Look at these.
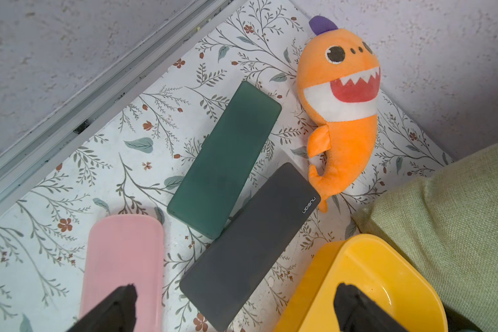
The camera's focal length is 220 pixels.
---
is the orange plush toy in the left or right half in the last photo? right
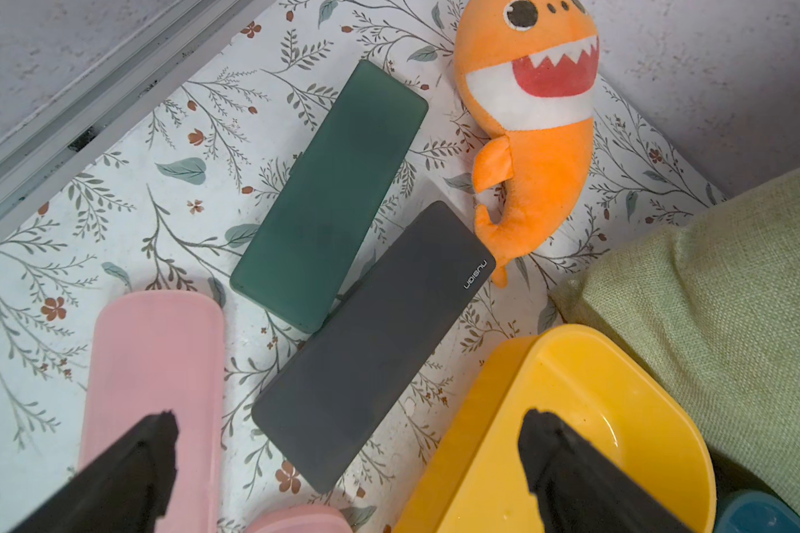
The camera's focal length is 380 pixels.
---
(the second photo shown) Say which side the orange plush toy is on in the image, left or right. right
